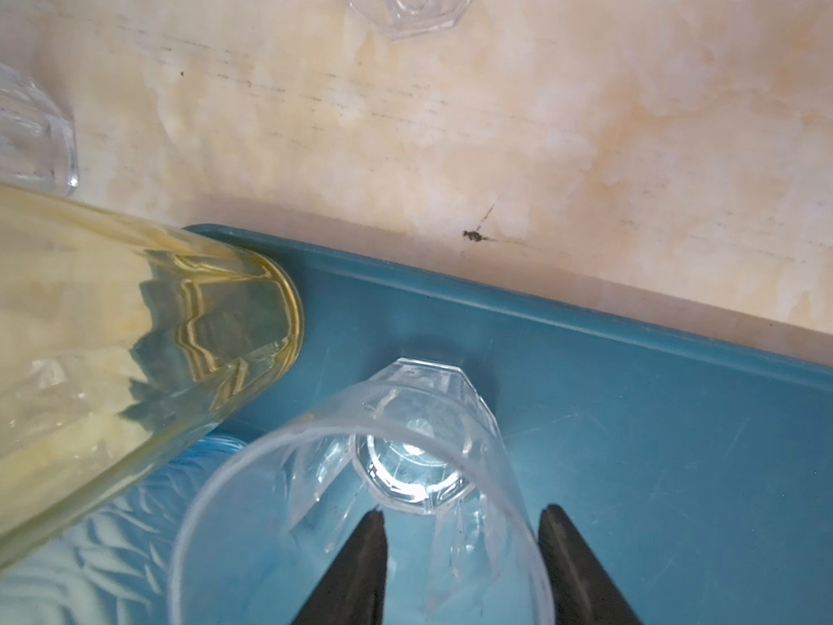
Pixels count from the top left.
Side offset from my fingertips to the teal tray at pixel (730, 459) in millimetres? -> Right: 114 mm.
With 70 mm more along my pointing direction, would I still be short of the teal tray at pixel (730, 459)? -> No.
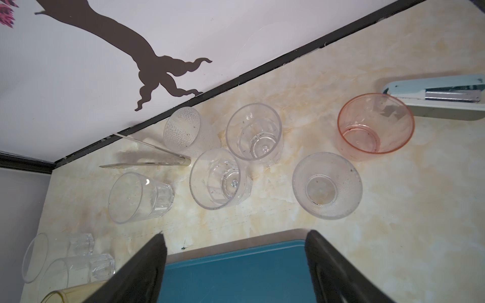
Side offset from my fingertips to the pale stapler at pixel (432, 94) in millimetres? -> Right: 267 mm.
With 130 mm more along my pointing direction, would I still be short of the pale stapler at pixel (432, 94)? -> Yes.
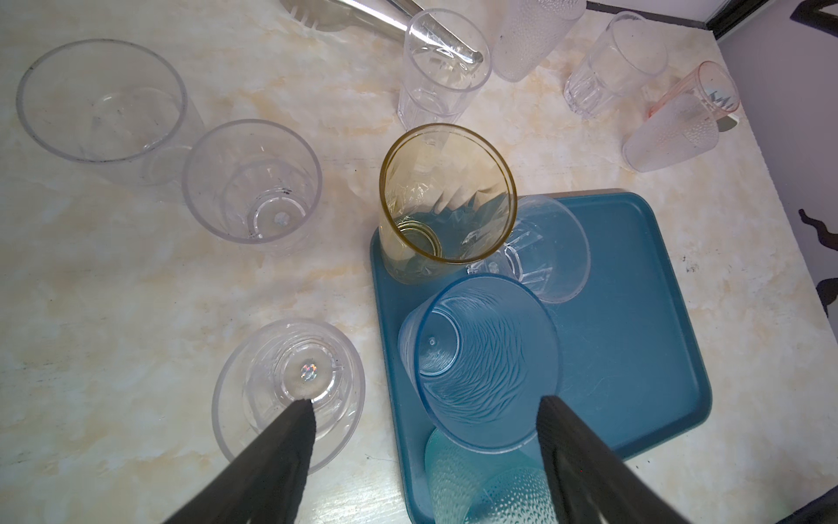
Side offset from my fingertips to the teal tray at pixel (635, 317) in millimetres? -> Right: 256 mm.
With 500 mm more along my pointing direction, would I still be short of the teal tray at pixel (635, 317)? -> No.
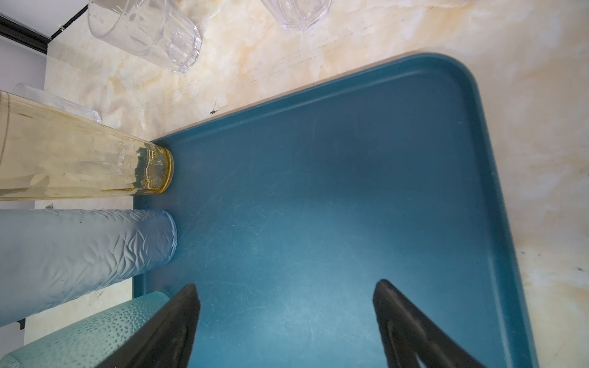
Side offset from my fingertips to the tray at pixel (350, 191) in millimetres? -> Right: 54 mm.
